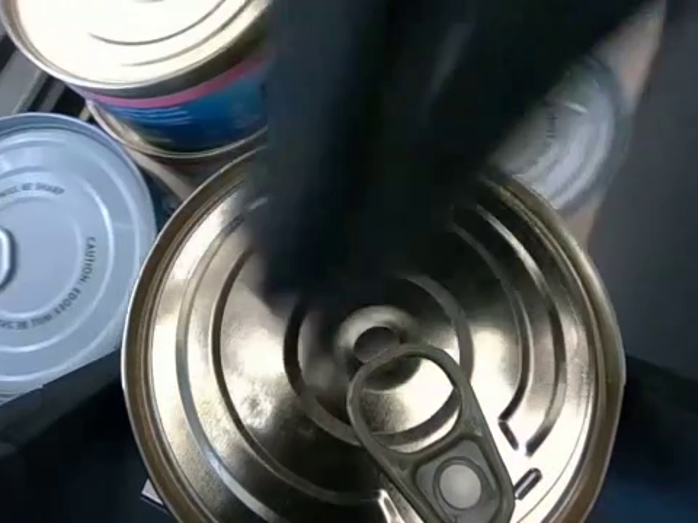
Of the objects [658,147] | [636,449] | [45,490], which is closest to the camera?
[45,490]

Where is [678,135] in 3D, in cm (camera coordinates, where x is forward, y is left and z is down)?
(23.4, -15.7, -6.0)

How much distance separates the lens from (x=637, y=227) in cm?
22.7

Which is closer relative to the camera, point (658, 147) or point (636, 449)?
point (636, 449)

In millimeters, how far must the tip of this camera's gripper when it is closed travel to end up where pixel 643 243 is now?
179

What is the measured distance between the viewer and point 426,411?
7.6 centimetres

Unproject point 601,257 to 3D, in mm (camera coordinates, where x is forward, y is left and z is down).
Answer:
(225, -116, -2)

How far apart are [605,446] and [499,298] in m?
0.027

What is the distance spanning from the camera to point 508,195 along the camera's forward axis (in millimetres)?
84

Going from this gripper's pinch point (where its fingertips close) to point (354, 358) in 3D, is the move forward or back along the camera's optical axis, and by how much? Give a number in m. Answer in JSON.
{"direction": "back", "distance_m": 0.030}

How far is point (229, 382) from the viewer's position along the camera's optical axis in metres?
0.076

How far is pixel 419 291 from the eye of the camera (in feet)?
0.277

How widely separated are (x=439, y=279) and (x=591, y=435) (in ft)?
0.109

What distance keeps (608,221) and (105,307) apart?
0.711ft

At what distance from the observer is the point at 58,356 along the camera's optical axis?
123 millimetres

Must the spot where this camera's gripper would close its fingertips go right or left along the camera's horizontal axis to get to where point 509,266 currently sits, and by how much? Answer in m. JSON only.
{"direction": "right", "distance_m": 0.025}

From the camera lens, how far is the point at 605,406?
7.4cm

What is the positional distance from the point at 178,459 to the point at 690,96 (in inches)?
10.90

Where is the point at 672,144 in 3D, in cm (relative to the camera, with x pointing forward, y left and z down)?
(23.4, -15.4, -5.6)

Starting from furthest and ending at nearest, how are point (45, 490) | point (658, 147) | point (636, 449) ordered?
point (658, 147)
point (636, 449)
point (45, 490)

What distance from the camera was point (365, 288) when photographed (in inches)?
3.29

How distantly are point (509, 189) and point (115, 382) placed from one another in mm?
75

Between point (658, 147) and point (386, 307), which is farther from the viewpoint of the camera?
point (658, 147)

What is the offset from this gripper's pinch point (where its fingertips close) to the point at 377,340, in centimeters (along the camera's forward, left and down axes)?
(-2.8, -0.2, -0.7)

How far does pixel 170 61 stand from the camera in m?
0.110

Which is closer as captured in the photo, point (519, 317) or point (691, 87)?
point (519, 317)
